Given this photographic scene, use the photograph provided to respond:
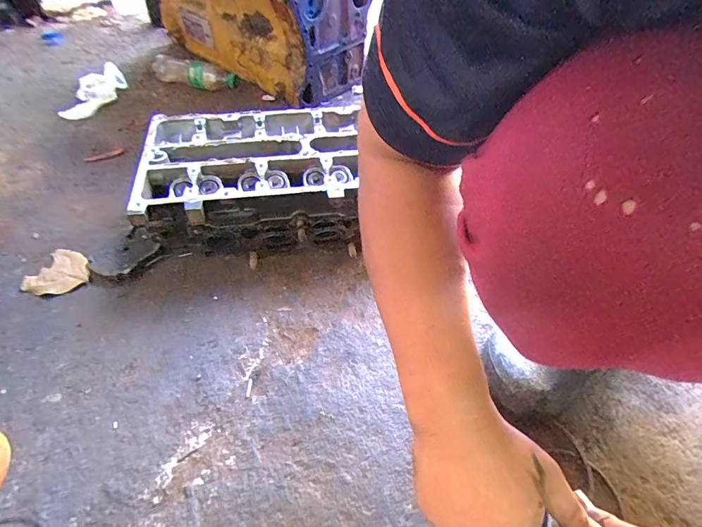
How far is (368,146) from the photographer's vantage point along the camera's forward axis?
315 millimetres

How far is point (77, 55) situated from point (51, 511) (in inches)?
42.25

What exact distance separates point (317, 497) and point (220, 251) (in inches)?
13.12

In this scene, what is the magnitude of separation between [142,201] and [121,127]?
43.9 centimetres

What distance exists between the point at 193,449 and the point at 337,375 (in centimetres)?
17.0

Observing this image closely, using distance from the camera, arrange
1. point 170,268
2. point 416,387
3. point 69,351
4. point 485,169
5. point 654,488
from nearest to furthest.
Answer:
point 485,169
point 416,387
point 654,488
point 69,351
point 170,268

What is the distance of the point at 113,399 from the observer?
456mm

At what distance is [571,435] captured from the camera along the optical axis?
44.6 cm

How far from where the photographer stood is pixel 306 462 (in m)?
0.418

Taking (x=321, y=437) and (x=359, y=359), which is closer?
(x=321, y=437)

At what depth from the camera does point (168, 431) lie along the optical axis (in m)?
0.434

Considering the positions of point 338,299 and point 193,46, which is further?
point 193,46

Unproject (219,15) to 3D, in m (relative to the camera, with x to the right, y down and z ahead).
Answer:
(-0.282, -0.532, 0.880)

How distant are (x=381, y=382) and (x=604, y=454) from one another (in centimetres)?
24.3

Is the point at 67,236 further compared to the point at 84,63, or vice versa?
the point at 84,63

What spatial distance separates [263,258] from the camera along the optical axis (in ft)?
1.902

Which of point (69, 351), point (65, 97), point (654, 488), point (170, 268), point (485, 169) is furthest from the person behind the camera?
point (65, 97)

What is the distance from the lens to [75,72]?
0.959 m

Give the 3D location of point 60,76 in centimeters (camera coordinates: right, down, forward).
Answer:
(-67.8, -43.7, 95.7)

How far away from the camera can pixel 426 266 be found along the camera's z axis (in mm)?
307

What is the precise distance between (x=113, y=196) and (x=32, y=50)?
717 millimetres

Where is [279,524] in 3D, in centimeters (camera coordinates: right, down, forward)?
(-6.6, 24.2, 38.1)

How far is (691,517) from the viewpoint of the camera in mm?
394
